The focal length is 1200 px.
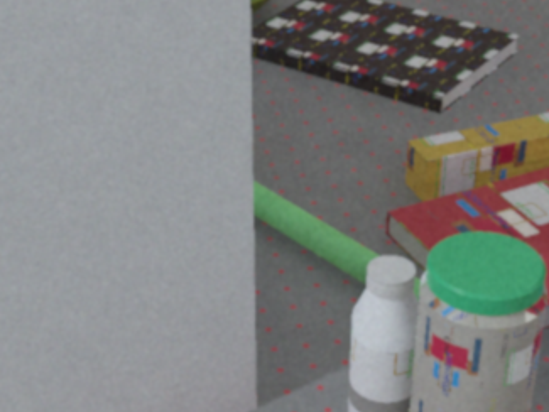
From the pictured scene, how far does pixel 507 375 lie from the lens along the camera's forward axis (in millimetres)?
709

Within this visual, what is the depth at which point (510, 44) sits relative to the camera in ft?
4.198

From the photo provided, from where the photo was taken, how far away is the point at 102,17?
2.019 ft

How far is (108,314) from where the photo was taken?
2.332ft

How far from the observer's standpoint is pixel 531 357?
28.11 inches

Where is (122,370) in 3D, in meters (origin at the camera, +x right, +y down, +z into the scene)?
(-0.094, 0.102, 0.738)

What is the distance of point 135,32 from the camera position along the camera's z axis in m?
0.631

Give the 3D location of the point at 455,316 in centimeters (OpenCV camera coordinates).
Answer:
(10.4, 6.4, 69.3)

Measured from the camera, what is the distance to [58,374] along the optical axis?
0.711 m

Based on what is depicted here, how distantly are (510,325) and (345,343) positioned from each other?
21.3 cm

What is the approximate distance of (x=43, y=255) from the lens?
66.5cm
